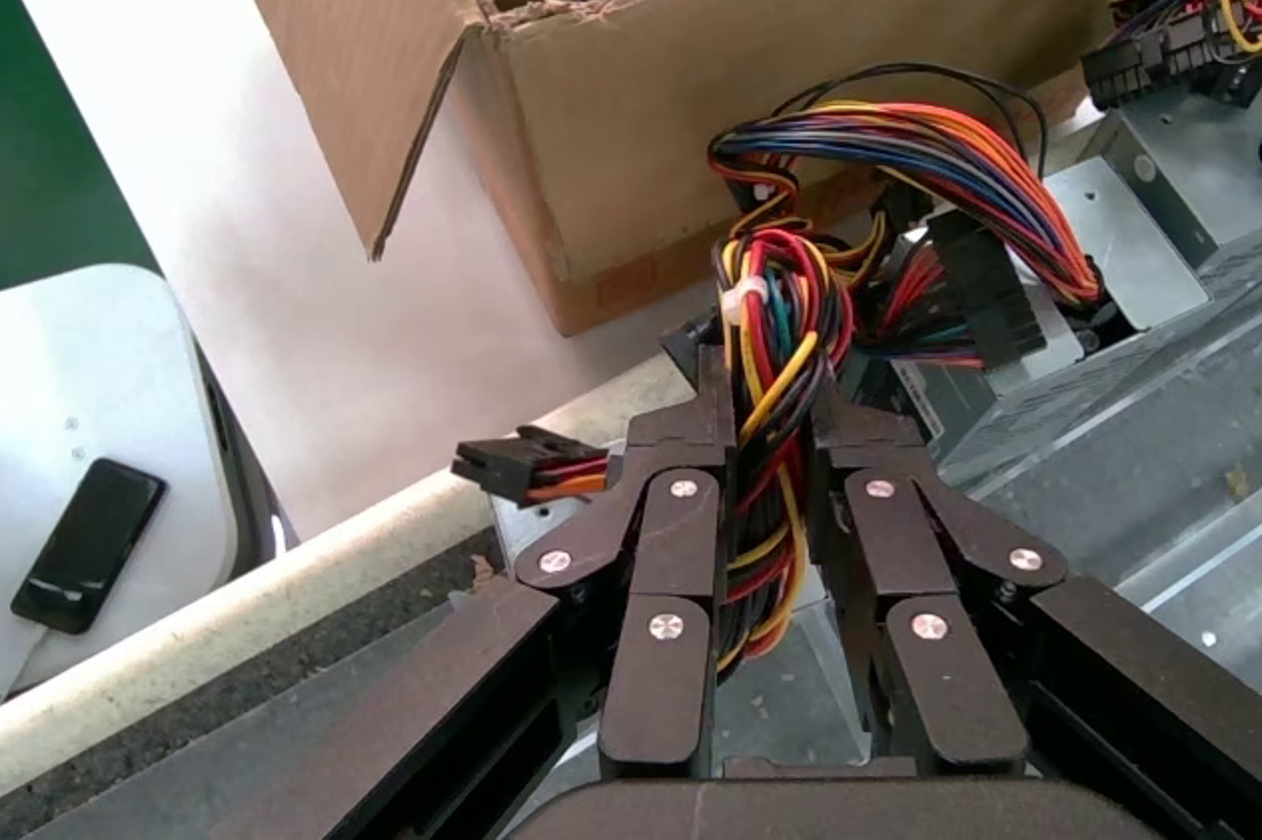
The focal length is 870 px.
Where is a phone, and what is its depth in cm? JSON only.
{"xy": [92, 539], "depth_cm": 91.0}
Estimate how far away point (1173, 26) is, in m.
0.30
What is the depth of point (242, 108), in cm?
56.4
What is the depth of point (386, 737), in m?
0.08
